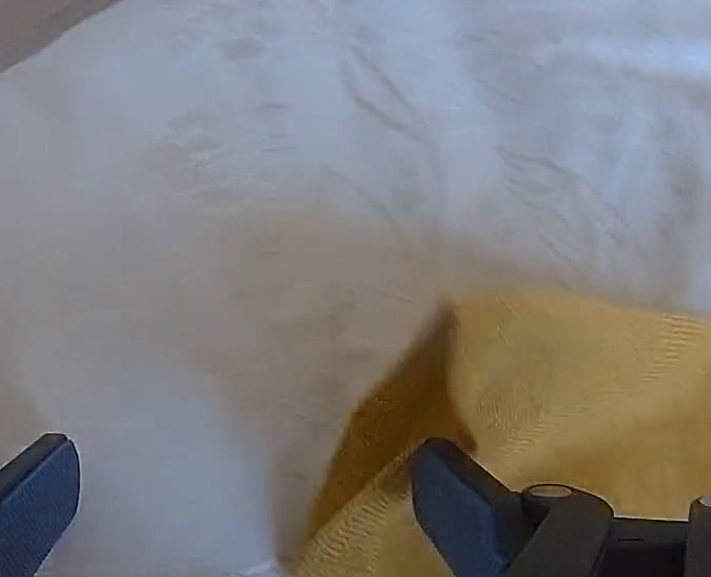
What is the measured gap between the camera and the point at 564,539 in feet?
0.294

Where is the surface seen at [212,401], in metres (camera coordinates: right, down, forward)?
(-0.032, 0.025, 0.168)

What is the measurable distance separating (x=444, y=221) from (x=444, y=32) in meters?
0.078

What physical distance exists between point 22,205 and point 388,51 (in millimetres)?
122

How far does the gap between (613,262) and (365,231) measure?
7.0cm

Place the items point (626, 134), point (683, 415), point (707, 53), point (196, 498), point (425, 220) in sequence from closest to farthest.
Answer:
point (196, 498) < point (683, 415) < point (425, 220) < point (626, 134) < point (707, 53)

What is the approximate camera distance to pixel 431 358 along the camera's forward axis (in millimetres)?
179

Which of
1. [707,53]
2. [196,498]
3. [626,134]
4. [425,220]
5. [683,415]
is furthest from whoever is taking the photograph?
[707,53]

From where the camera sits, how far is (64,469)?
0.412 ft

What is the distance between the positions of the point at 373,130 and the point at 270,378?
0.083 m

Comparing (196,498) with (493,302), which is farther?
(493,302)

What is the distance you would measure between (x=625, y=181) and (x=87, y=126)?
0.159 metres

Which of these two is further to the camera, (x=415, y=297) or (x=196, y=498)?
(x=415, y=297)

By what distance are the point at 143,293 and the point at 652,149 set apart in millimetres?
161

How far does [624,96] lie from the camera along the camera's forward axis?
0.792 ft

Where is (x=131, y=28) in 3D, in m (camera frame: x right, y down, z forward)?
(-0.070, -0.083, 0.228)

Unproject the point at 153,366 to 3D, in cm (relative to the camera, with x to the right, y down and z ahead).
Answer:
(-4.6, 1.8, 17.1)

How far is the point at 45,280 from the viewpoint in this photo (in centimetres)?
17.8

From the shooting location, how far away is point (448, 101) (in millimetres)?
229

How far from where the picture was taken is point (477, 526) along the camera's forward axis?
11.2 centimetres

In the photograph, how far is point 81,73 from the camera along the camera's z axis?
21.6 cm

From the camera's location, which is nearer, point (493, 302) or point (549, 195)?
point (493, 302)

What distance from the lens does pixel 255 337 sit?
179mm
